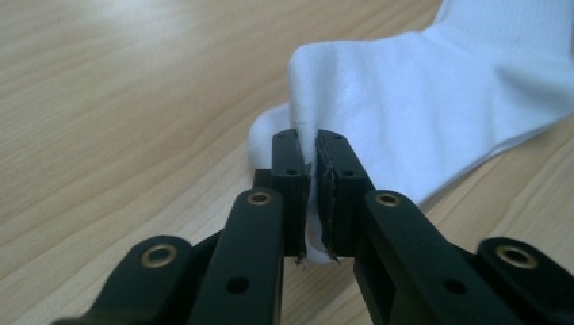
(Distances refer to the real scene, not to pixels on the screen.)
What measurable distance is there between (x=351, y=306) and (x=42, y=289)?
132 millimetres

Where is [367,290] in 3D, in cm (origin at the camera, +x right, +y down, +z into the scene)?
(2.1, 3.3, 7.5)

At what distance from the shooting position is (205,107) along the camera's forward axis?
168 mm

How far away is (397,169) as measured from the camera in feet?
0.424

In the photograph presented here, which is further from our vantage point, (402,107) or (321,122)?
(402,107)

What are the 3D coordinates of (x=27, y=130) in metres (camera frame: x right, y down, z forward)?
(-0.140, -0.017, 0.158)

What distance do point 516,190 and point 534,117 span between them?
0.043 m

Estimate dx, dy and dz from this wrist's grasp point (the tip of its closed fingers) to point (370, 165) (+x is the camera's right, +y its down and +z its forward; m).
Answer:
(0.025, -0.005, 0.012)

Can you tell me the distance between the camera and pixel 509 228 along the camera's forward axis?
5.63 inches

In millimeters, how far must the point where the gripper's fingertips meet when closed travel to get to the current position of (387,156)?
40

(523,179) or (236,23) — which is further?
(236,23)

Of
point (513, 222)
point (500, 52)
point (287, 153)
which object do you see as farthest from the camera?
point (500, 52)

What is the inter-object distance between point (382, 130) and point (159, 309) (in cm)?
11.5

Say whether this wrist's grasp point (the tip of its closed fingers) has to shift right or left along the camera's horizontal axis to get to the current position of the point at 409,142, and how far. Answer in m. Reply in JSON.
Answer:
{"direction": "right", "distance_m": 0.048}

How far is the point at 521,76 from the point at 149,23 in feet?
0.761

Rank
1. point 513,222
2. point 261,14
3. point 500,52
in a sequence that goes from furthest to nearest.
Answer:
point 261,14
point 500,52
point 513,222

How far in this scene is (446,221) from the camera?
144 millimetres

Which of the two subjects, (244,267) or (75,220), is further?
(75,220)

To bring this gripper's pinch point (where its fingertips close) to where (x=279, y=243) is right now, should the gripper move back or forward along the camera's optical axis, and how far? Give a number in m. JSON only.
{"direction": "back", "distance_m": 0.049}

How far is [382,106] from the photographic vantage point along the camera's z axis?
14.2cm

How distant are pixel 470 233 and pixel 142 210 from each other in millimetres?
158

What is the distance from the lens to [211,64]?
18.3 centimetres

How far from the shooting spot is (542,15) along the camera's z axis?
175mm

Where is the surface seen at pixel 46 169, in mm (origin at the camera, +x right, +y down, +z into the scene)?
(-122, 4, 148)

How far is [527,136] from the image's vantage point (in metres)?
0.162

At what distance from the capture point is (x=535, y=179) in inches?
6.14

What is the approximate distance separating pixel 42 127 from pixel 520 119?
264mm
